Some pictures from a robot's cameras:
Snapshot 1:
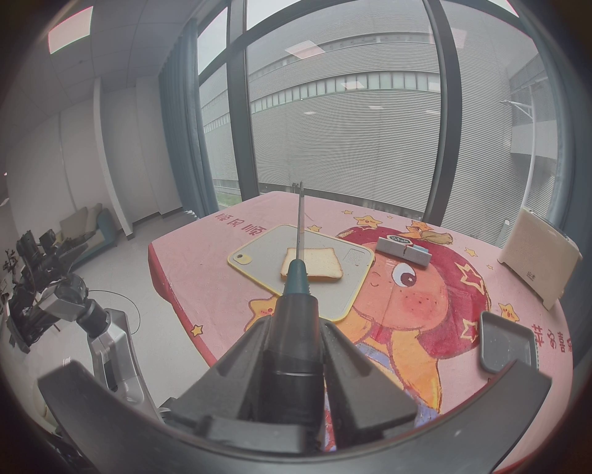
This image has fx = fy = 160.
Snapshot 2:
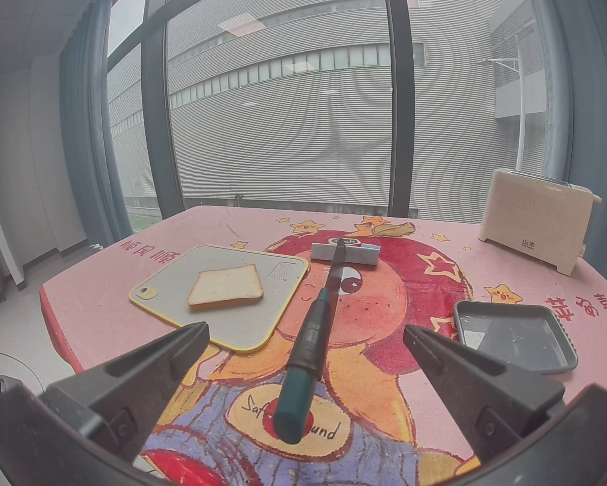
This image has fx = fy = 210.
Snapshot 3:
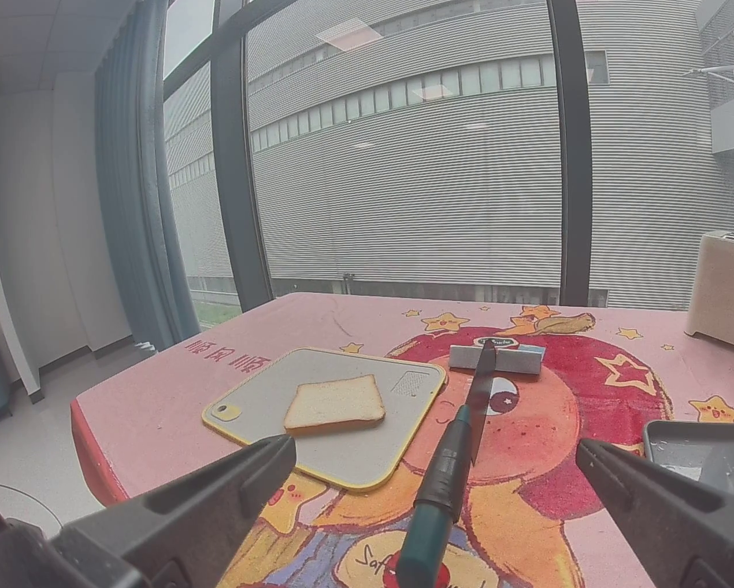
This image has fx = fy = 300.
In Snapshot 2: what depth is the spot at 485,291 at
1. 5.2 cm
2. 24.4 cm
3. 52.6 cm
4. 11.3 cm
2
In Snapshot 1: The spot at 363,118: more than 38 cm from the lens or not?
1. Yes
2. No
1
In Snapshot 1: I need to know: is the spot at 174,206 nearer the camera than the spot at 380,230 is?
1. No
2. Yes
1
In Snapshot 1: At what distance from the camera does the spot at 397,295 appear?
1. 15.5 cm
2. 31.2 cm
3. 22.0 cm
3
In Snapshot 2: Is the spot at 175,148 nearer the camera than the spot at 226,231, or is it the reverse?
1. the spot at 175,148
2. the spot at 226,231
2
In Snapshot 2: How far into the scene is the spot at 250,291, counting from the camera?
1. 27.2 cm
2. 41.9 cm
1
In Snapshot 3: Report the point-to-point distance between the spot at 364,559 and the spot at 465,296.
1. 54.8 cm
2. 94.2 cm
2
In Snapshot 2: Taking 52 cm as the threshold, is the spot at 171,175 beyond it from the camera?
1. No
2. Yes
2
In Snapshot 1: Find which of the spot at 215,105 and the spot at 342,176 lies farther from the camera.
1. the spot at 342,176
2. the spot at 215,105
2
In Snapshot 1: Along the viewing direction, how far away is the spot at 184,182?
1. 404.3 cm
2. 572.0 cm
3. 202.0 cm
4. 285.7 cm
3
